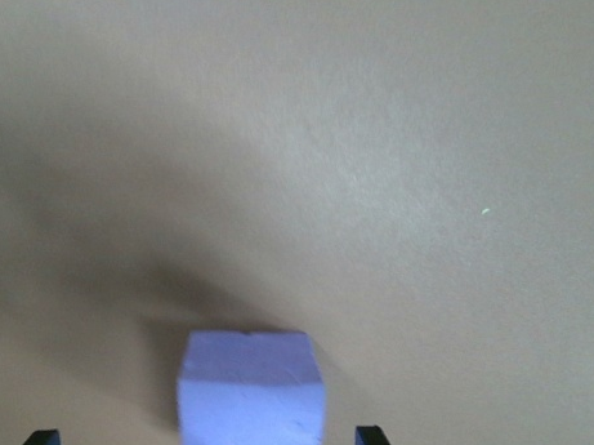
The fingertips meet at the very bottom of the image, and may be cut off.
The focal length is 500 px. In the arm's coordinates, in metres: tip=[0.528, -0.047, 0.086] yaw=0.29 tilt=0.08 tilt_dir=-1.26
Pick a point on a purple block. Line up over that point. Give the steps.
Purple block: pixel (249, 388)
Spot straight below the gripper: (214, 384)
Offset right in the image ≈ 0.014 m
Offset up in the image ≈ -0.001 m
Image right, in the arm's axes = (cos(yaw), sin(yaw)) = (cos(0.29), sin(0.29)) = (0.958, 0.286)
Image up, in the arm's axes = (-sin(yaw), cos(yaw)) = (-0.286, 0.958)
Move = offset right × image right + offset up × image up = 0.014 × (0.958, 0.286) + (-0.001) × (-0.286, 0.958) = (0.014, 0.003) m
Target = tip + move = (0.528, -0.047) + (0.014, 0.003) = (0.542, -0.044) m
Distance to move = √(0.014² + 0.003²) = 0.014 m
Lined up before the move (within 0.02 m)? 0.014 < 0.02, so yes
